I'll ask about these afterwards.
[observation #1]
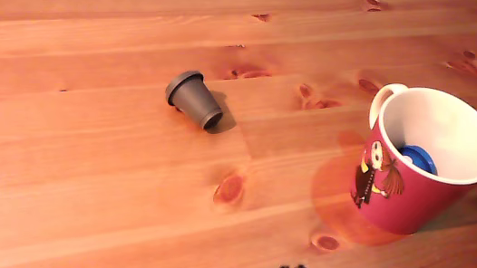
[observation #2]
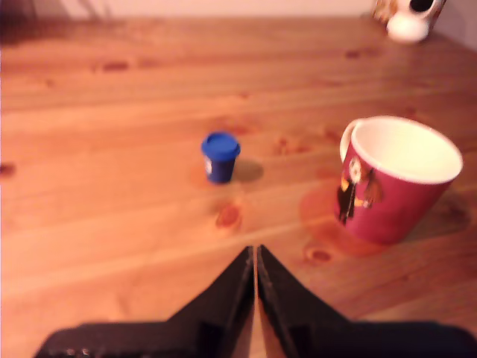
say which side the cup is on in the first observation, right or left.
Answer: right
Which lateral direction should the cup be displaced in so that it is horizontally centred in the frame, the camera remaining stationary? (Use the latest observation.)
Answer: left
